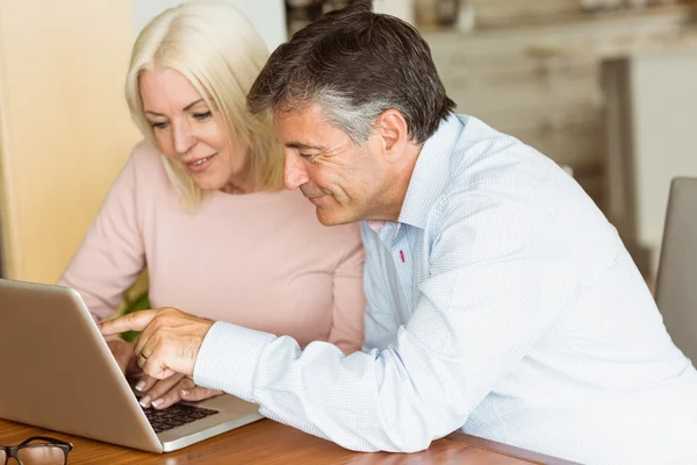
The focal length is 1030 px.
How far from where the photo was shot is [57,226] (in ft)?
8.98

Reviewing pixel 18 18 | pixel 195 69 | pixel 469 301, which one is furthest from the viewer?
pixel 18 18

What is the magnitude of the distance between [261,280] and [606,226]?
0.76m

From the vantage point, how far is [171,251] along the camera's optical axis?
208cm

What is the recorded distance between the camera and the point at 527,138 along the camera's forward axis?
6238mm

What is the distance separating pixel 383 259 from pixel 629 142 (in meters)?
3.83

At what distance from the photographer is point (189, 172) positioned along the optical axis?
2039 mm

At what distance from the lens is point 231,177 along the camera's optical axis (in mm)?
2072

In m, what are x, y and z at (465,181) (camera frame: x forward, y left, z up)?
(1.45, -0.16, 0.07)

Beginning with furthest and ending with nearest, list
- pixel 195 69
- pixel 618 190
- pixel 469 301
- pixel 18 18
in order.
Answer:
pixel 618 190, pixel 18 18, pixel 195 69, pixel 469 301

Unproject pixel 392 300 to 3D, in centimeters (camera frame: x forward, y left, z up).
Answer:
(181, -8, -12)

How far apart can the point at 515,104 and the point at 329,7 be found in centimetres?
172

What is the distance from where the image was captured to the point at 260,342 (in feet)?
4.46

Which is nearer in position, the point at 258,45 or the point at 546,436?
the point at 546,436

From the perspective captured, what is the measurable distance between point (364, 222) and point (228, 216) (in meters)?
0.40

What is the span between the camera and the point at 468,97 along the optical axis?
614cm

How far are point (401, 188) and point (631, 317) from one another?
0.39 metres

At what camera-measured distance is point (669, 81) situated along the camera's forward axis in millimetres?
5113

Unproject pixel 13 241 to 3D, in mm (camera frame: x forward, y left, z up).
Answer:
(2697, 876, -23)

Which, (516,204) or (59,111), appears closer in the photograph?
(516,204)

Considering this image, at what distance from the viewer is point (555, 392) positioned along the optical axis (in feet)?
4.73

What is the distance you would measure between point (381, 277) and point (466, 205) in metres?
0.45

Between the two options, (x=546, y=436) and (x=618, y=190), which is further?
(x=618, y=190)
